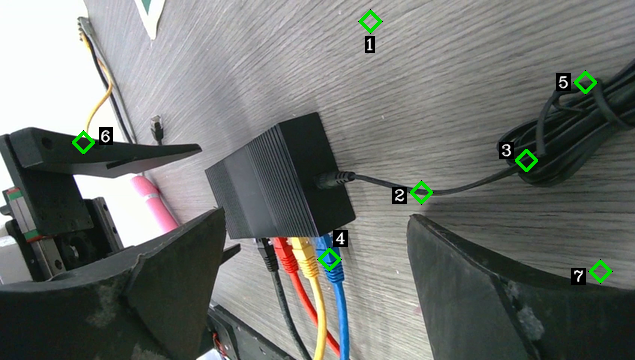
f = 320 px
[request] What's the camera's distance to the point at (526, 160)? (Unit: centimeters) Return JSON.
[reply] {"answer_cm": 9.9}
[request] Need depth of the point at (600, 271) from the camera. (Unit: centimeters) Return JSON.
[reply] {"answer_cm": 10.4}
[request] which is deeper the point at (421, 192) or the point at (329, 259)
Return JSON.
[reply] {"answer": "point at (329, 259)"}
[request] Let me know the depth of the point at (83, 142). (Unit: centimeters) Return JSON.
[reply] {"answer_cm": 20.8}
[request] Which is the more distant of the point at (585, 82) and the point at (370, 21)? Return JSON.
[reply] {"answer": "point at (370, 21)"}
